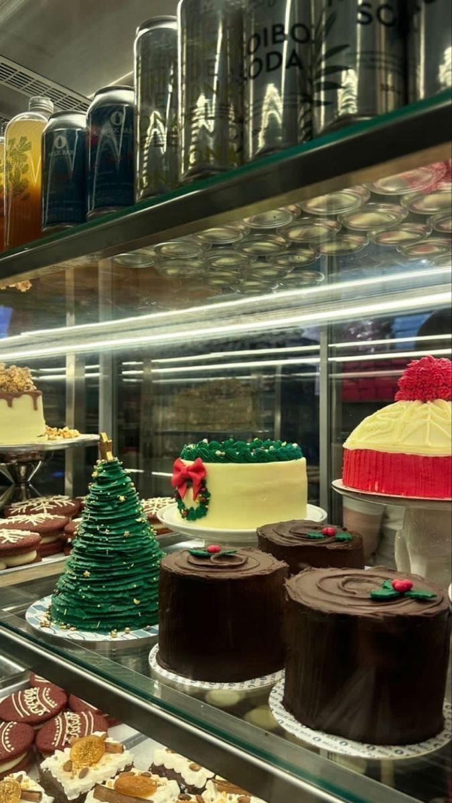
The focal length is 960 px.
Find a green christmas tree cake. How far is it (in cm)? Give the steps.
Location: (109, 559)
Endpoints: (101, 632), (120, 463)
Span in pixels = sqrt((120 - 101)**2 + (632 - 463)**2) = 170 px
Physical span ~ 20.3 cm
Depth = focal length * physical span / span in pixels = 960 * 20.3 / 170 = 114.6 cm
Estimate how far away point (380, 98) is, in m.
0.74
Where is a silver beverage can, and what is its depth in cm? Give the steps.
Location: (157, 107)
Endpoints: (155, 193), (157, 17)
Span in pixels = sqrt((157 - 155)**2 + (193 - 17)**2) = 176 px
Physical span ~ 17.2 cm
Depth = focal length * physical span / span in pixels = 960 * 17.2 / 176 = 93.8 cm
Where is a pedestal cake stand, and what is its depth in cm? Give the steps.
Location: (222, 534)
Endpoints: (163, 522), (327, 518)
Span in pixels = sqrt((327 - 163)**2 + (522 - 518)**2) = 164 px
Physical span ~ 22.0 cm
Depth = focal length * physical span / span in pixels = 960 * 22.0 / 164 = 128.8 cm
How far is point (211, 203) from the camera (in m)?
0.84
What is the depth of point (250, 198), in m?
0.81
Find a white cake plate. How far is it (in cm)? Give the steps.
Location: (351, 744)
Endpoints: (277, 722), (448, 743)
Span in pixels = sqrt((448 - 277)**2 + (743 - 722)**2) = 172 px
Physical span ~ 14.1 cm
Depth = focal length * physical span / span in pixels = 960 * 14.1 / 172 = 78.7 cm
